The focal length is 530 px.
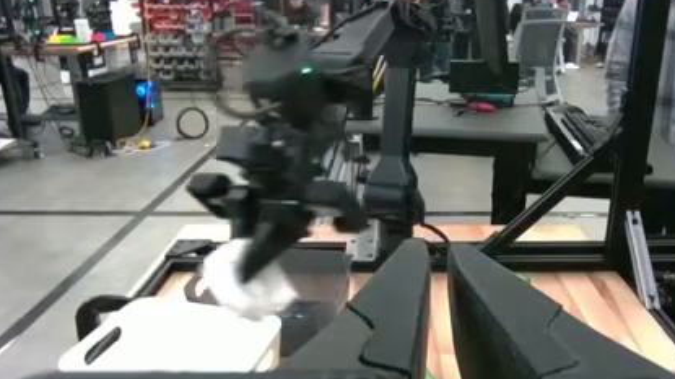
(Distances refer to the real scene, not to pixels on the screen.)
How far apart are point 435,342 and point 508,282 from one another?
1.719 feet

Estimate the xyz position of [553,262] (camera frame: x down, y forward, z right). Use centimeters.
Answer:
(10.0, 69.5, 29.5)

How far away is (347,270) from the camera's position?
2.285ft

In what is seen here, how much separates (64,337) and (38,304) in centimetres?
25.4

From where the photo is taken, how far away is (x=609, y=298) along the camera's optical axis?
62.2cm

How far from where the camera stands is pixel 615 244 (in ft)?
2.29

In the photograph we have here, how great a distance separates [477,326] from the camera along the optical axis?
0.08 metres

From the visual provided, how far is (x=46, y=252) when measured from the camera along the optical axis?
2.35 meters

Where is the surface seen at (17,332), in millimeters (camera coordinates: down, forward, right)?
(481, 1896, -1073)

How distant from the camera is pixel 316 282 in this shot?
67.4cm

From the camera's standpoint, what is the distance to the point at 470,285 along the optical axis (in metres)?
0.09

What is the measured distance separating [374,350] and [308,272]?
637 millimetres

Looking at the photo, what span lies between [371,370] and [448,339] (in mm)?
555

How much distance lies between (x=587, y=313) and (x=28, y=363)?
5.748ft

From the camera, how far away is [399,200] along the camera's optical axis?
28.96 inches

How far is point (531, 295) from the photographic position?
7.7cm

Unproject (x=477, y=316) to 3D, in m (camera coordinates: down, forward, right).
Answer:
(0.020, 0.081, 0.022)
